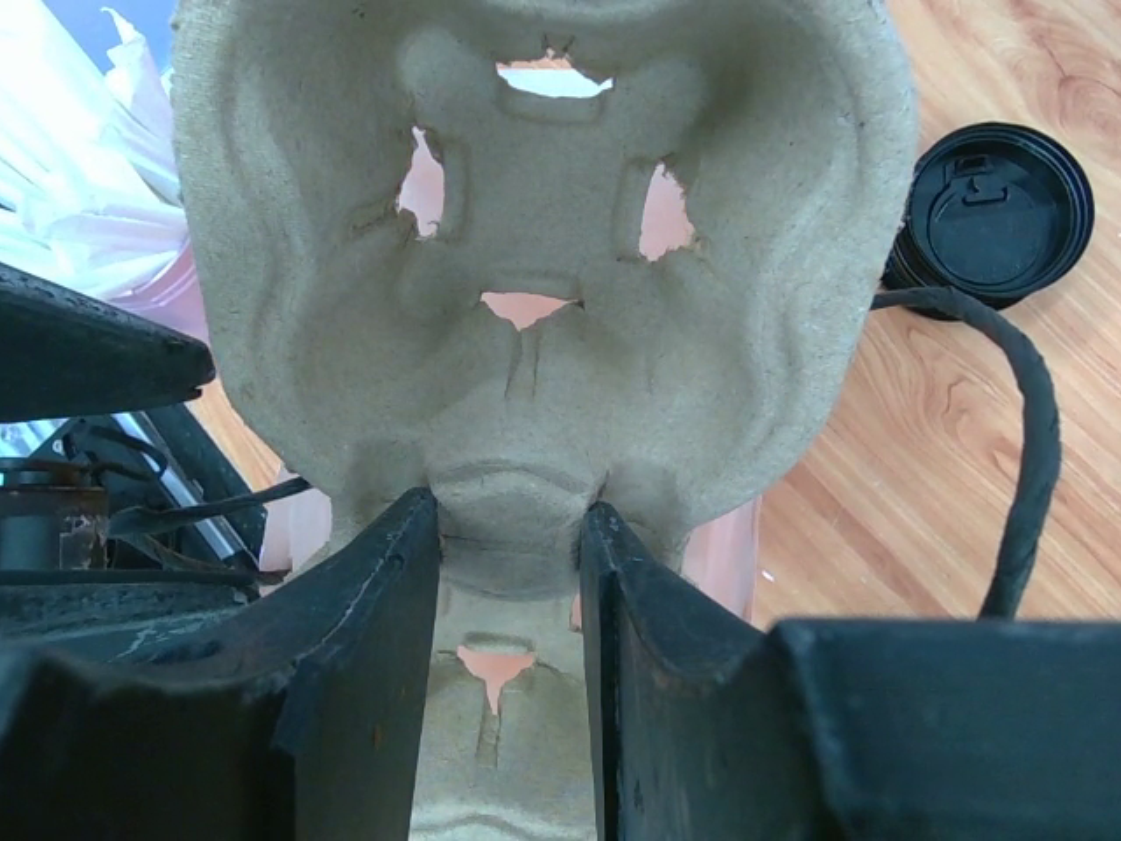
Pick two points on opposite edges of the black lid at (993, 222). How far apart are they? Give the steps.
Actual size ≈ 9.2 cm
Endpoints: (979, 298), (1012, 124)
Apparent size = √((1012 - 979)² + (298 - 124)²) = 177 px
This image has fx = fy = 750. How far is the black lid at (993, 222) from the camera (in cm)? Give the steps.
Distance = focal length · actual size / apparent size = 750 · 9.2 / 177 = 39.0 cm
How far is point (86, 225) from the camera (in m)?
0.315
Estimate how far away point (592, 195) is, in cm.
14.7
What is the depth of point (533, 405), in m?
0.143
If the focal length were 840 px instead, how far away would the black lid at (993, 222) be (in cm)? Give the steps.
Distance = focal length · actual size / apparent size = 840 · 9.2 / 177 = 43.7 cm
